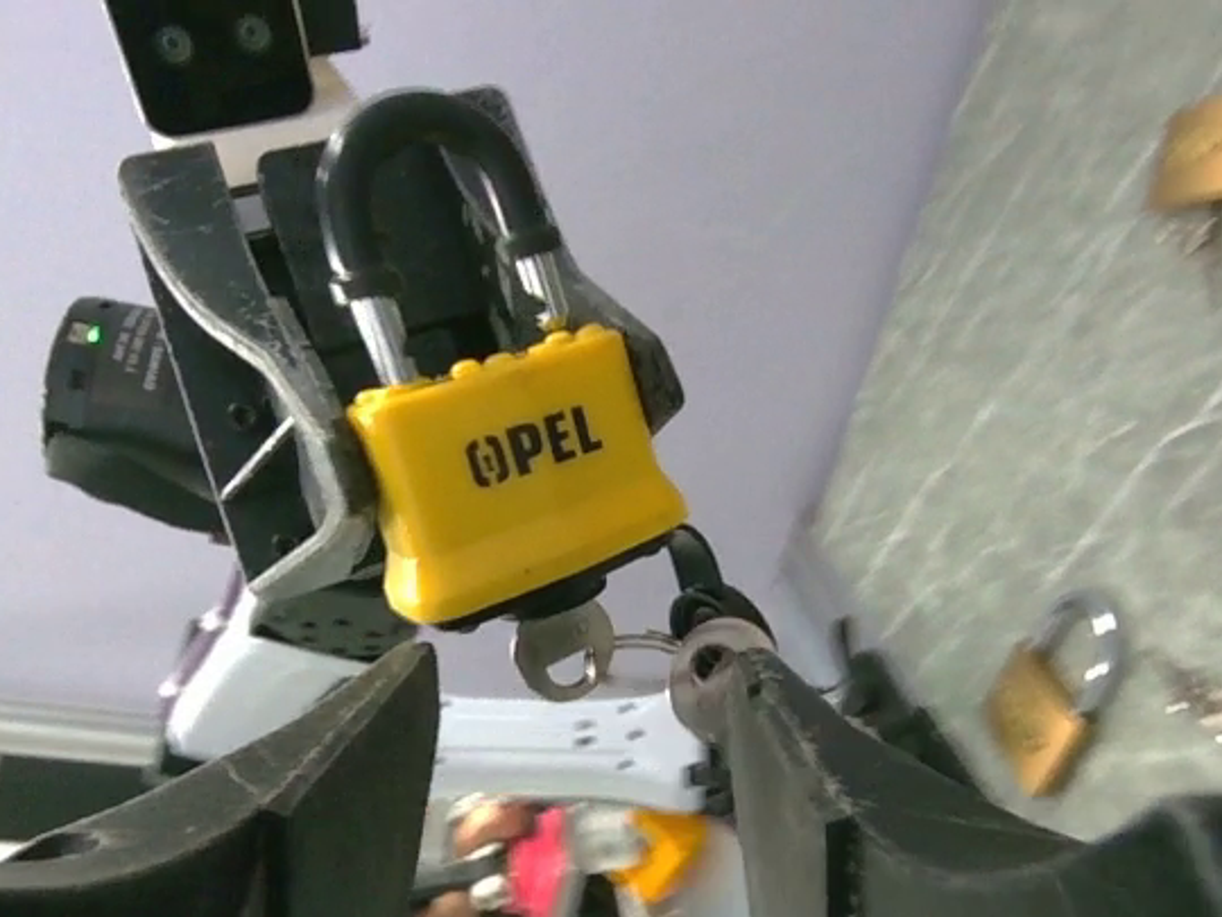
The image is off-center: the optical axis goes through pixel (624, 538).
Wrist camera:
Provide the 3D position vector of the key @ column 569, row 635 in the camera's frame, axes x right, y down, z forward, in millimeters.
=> -9, 16, 160
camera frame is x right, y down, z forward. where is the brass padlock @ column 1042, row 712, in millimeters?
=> 210, 87, 492
